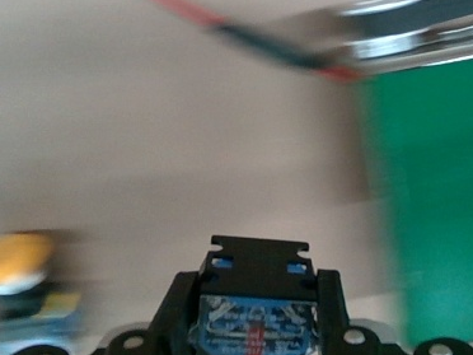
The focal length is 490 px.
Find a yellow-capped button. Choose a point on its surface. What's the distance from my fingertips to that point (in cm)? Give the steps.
Where the fingertips would meet: pixel (257, 298), depth: about 16.4 cm
Yellow-capped button: pixel (3, 265), depth: about 26.3 cm
Ahead = object depth - fingertip depth = 26.3 - 16.4 = 9.9 cm
Right of the fingertips: about -14.4 cm
Down from the fingertips: about 2.0 cm
Straight-line distance = sqrt(ahead^2 + right^2 + down^2) = sqrt(9.9^2 + (-14.4)^2 + 2.0^2) = 17.6 cm
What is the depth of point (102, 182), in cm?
28.1
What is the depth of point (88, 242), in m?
0.294
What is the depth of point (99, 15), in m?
0.249
